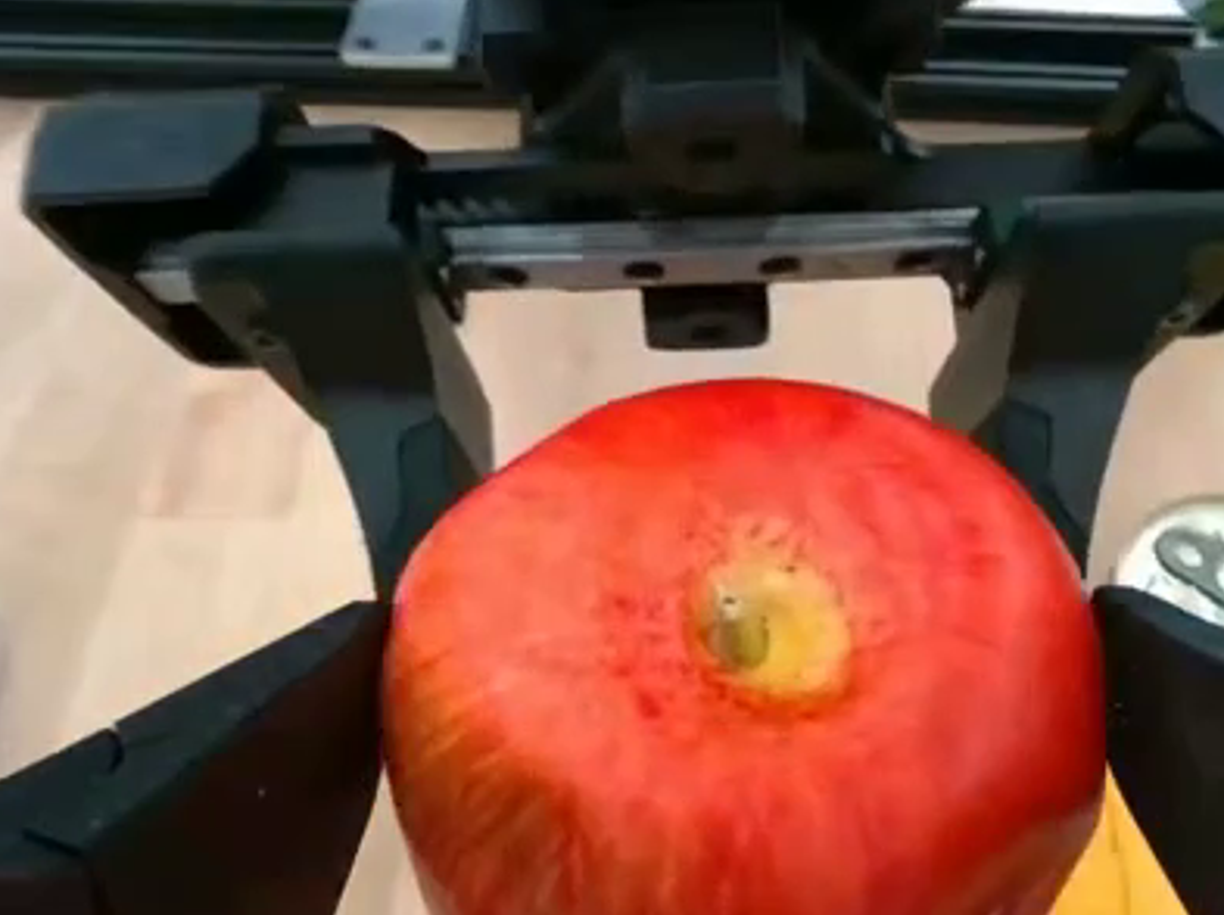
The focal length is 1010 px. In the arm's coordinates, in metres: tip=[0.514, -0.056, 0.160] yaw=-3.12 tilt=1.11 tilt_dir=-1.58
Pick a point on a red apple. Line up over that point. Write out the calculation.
Red apple: at (745, 664)
Where the gripper would land: (733, 627)
Offset right in the picture ≈ -0.002 m
Offset up in the picture ≈ -0.014 m
Picture right, in the arm's axes = (cos(yaw), sin(yaw)) = (cos(-3.12), sin(-3.12)) = (-1.000, -0.022)
Picture up, in the arm's axes = (-sin(yaw), cos(yaw)) = (0.022, -1.000)
Move = offset right × picture right + offset up × picture up = -0.002 × (-1.000, -0.022) + (-0.014) × (0.022, -1.000) = (0.002, 0.014) m
New position = tip + move = (0.514, -0.056) + (0.002, 0.014) = (0.516, -0.042) m
Length of the move = √(0.002² + 0.014²) = 0.014 m
Lined up to begin with (within 0.02 m)? 0.014 < 0.02, so yes
